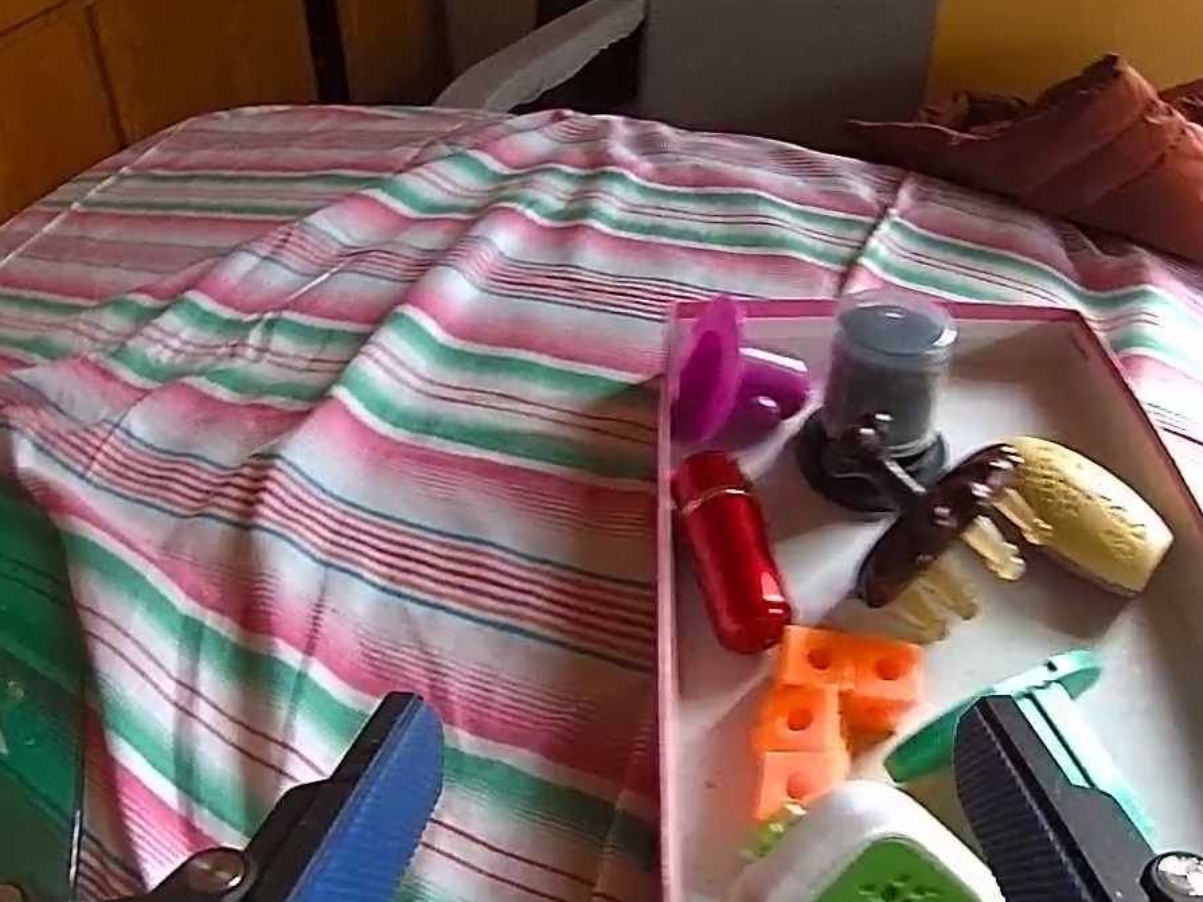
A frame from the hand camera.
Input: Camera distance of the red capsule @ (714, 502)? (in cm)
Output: 27.6 centimetres
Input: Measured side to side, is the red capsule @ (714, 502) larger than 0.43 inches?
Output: yes
